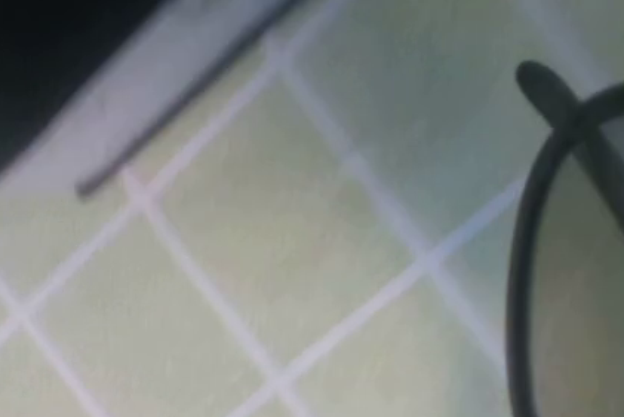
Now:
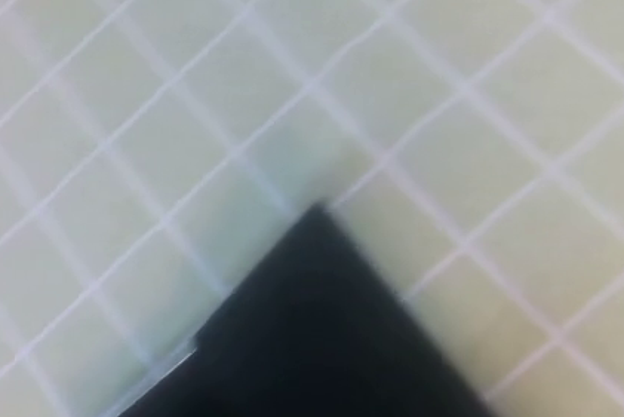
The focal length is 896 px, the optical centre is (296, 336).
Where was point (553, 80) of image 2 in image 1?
out of view
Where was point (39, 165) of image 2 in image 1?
out of view
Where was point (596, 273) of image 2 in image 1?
out of view
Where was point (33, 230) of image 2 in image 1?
out of view
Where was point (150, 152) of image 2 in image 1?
out of view
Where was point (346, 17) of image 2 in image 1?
out of view
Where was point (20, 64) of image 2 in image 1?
out of view
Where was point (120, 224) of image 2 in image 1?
out of view
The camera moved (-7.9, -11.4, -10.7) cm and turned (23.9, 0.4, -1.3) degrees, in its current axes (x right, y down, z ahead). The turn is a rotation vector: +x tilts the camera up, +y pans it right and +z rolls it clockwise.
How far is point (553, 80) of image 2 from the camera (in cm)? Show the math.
In image 1: out of view, so can't triangulate
Depth by eye ≈ 36.6 cm
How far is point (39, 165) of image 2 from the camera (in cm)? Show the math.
In image 1: out of view, so can't triangulate
Depth by eye ≈ 42.7 cm
